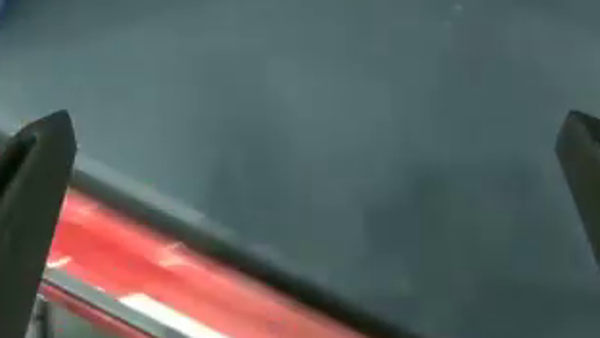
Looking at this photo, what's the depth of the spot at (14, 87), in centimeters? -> 21.7 cm.
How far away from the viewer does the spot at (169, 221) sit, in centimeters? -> 20.8 cm.
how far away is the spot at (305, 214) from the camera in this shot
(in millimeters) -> 214 mm.
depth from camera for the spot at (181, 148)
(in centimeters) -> 21.7 cm.
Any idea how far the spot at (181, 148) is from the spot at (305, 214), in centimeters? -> 4.8 cm.
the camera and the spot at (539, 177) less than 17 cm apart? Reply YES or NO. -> NO.
